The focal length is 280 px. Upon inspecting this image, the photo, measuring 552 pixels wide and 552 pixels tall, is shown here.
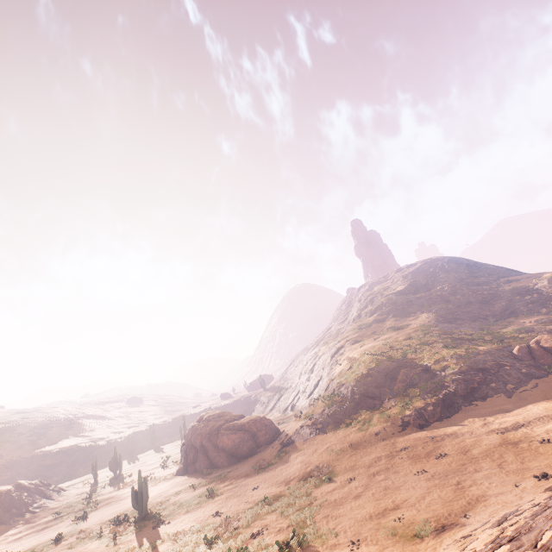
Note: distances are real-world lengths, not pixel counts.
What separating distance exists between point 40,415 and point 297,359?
65.7 meters

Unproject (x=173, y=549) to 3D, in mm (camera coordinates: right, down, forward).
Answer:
(-5098, 13658, 13766)

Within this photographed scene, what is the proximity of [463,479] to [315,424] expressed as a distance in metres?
14.5

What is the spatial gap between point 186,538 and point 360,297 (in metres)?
62.8

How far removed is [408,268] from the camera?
7456 cm

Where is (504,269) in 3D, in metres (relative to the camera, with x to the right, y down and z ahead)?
(47.81, -1.36, 57.84)

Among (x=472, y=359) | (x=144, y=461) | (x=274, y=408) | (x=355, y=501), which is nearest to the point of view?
(x=355, y=501)

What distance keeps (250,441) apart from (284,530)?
15279mm

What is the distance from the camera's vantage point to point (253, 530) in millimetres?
13711

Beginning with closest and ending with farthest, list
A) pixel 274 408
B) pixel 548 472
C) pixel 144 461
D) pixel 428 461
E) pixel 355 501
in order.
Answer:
pixel 548 472, pixel 355 501, pixel 428 461, pixel 144 461, pixel 274 408

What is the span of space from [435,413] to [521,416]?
5347 millimetres

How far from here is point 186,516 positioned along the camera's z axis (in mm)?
17500

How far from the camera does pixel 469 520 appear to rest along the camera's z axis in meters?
9.66

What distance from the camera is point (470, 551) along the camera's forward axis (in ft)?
23.7

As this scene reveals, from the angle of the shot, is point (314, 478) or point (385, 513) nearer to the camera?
point (385, 513)

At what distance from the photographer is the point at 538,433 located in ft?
50.0

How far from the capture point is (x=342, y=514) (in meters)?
12.8

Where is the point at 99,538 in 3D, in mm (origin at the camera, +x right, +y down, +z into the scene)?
(-11323, 16860, 17719)

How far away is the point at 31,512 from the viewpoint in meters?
28.6

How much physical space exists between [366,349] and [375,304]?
24556 mm

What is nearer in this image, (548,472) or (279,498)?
(548,472)

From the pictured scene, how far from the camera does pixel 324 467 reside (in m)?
17.8

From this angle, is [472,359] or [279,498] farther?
[472,359]
